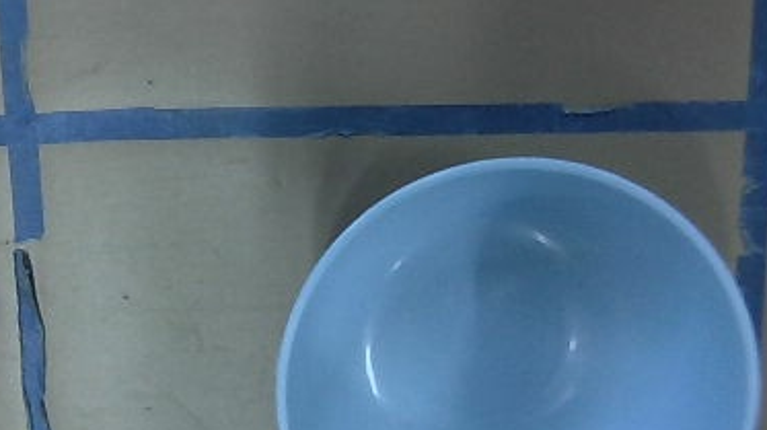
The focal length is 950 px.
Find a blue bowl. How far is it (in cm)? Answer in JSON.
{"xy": [521, 369], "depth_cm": 31.7}
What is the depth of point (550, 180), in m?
0.271
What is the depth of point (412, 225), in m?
0.286
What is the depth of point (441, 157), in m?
0.316
